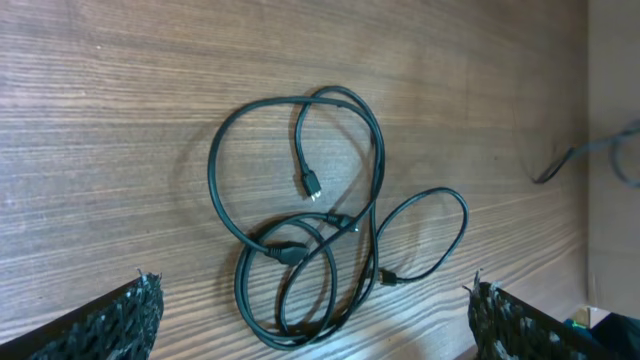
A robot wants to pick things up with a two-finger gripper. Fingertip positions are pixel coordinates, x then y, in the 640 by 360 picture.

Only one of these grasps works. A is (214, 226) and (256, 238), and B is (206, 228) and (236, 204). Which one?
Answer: B

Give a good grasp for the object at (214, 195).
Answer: [[208, 232], [240, 211]]

